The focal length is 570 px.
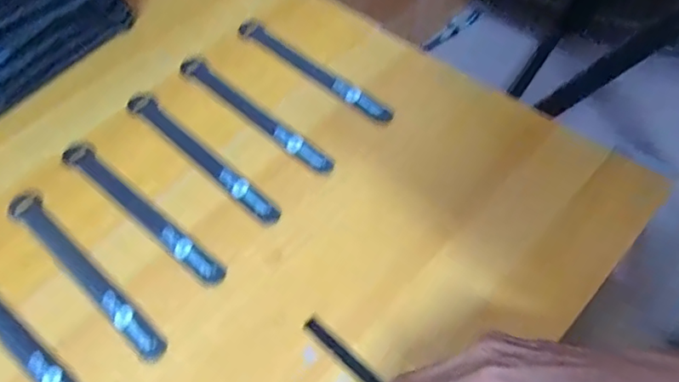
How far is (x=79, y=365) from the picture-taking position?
15.00 inches

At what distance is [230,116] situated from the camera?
50.7 centimetres

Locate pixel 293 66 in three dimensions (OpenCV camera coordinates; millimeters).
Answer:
(-43, -117, 537)

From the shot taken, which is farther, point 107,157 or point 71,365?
point 107,157

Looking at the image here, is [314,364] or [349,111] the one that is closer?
[314,364]

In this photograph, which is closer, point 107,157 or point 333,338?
point 333,338

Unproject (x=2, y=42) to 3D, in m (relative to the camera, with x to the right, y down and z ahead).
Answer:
(-0.302, -0.133, 0.508)

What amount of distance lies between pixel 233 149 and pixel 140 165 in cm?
7.9

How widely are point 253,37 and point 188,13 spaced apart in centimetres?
13.5

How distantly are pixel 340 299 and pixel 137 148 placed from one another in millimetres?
229

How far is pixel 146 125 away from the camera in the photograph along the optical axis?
507mm

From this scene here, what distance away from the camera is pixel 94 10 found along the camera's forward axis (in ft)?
1.786

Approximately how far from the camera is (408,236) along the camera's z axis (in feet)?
1.389

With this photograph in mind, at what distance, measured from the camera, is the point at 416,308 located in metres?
0.391

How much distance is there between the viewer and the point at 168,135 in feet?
1.637

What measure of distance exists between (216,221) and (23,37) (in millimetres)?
264

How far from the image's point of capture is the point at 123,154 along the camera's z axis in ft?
1.603

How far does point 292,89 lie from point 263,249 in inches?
6.71

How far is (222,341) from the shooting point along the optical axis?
388 millimetres

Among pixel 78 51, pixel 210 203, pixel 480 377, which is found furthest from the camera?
pixel 78 51

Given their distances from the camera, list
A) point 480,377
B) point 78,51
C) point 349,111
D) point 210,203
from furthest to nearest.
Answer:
point 78,51, point 349,111, point 210,203, point 480,377

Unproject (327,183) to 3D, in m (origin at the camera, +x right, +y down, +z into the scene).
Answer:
(-0.010, -0.006, 0.458)

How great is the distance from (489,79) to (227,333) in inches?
42.31
